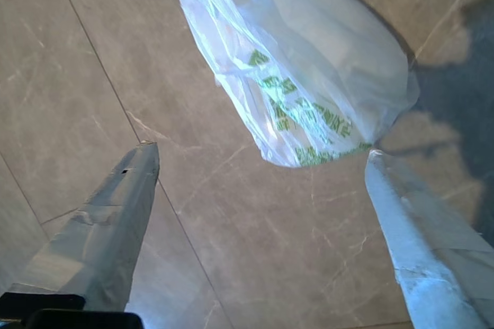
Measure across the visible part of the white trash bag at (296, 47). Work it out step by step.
Real span: about 19.4 cm
Edge pixels: (225, 90), (364, 7)
Apparent span = sqrt((364 - 225)^2 + (90 - 7)^2) = 162 px
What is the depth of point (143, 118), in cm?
66.9
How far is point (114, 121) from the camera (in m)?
0.694
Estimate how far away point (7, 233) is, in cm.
94.0
